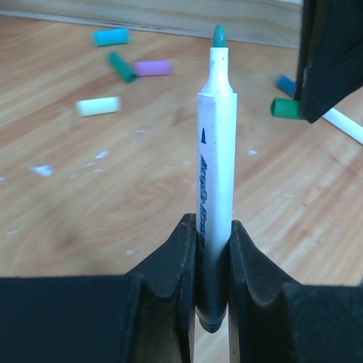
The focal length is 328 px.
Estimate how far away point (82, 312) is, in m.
0.03
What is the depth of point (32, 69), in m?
0.26
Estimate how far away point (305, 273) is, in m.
0.25
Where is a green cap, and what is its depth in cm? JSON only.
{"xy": [284, 108], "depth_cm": 21.3}
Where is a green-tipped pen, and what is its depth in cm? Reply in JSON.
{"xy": [216, 151], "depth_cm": 10.0}
